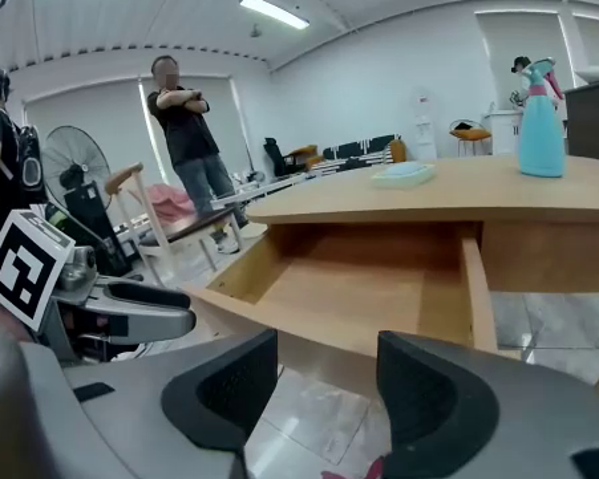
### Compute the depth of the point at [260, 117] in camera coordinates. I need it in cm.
The depth is 365.1 centimetres.

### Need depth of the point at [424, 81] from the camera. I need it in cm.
Depth: 223.7 centimetres.

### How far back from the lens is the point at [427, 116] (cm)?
I'd estimate 233.6 centimetres.

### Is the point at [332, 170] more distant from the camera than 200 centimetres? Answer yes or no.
Yes.

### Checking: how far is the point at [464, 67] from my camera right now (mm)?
Approximately 1772 millimetres.

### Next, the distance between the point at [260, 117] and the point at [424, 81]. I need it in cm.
I get 305.8 centimetres.

